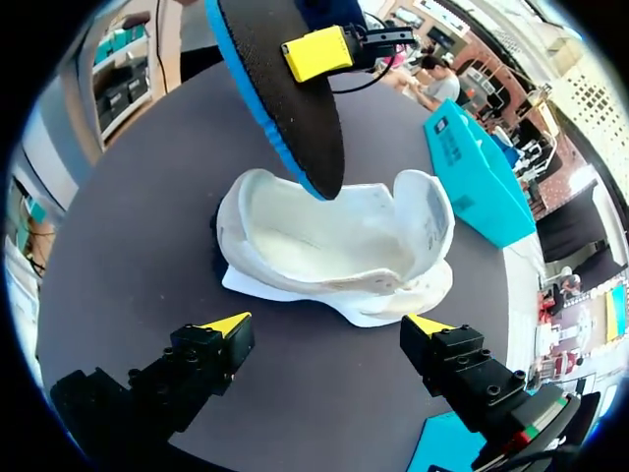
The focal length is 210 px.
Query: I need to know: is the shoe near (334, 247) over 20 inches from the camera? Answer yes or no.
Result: no
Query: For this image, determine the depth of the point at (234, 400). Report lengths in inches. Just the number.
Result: 5.8
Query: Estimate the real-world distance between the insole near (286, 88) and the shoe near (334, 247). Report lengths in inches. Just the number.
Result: 6.0
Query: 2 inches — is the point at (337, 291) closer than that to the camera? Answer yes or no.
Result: no
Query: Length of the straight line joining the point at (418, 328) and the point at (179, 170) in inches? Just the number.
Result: 12.2
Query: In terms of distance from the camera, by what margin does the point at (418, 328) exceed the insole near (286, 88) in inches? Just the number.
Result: 0.9
